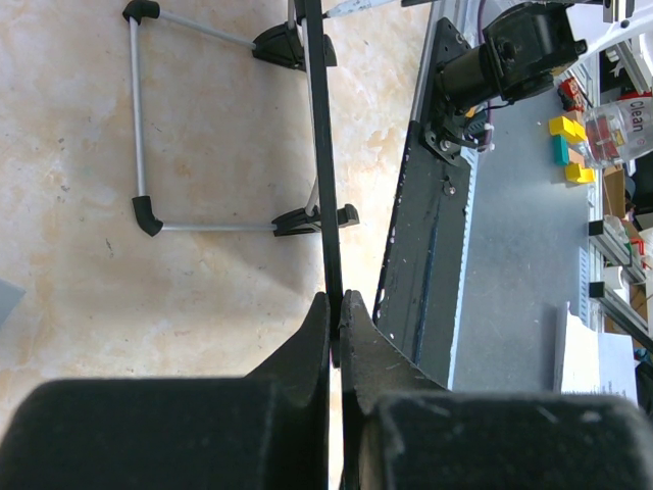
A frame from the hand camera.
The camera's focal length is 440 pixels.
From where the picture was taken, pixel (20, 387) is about 9.0 in away.
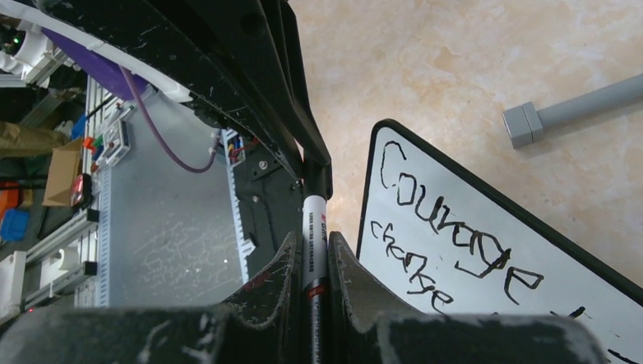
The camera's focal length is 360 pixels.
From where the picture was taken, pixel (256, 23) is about 4.7 in away.
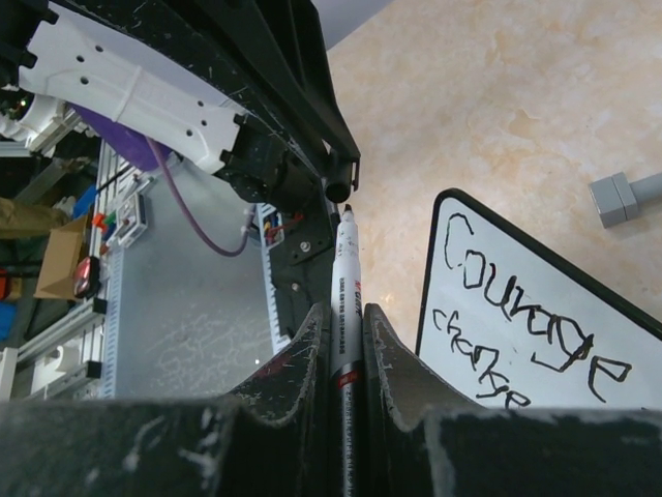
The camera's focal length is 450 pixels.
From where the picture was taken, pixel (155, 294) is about 30.3 in away.
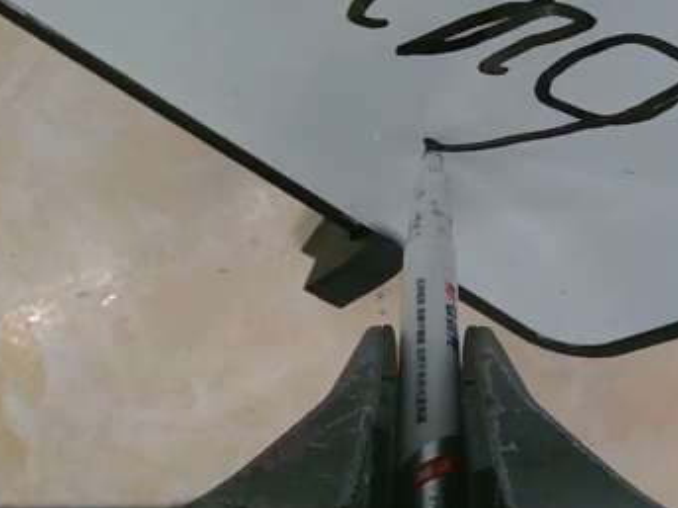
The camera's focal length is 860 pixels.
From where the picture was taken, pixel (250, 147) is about 8.6 in away.
